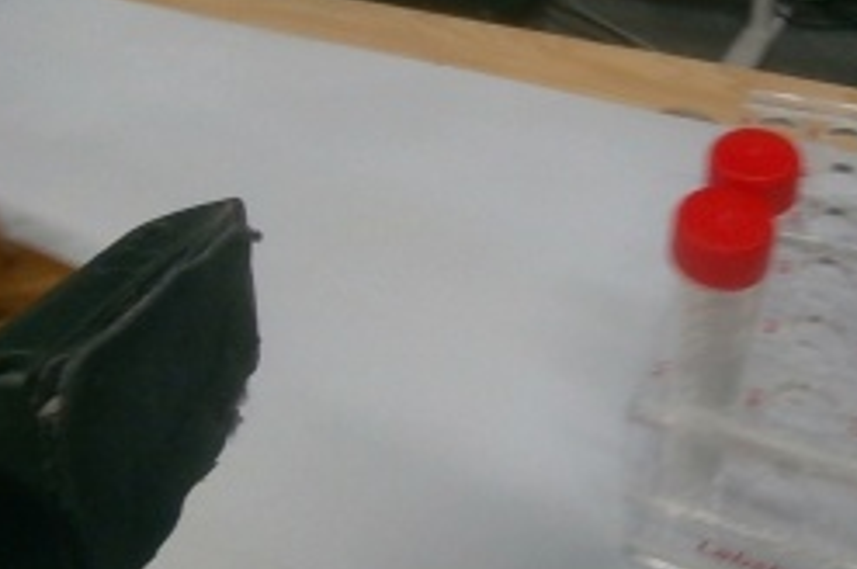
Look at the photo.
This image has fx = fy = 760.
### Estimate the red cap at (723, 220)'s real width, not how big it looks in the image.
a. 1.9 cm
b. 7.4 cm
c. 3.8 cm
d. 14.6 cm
a.

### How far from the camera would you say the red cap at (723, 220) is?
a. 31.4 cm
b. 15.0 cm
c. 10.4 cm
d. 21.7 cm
b.

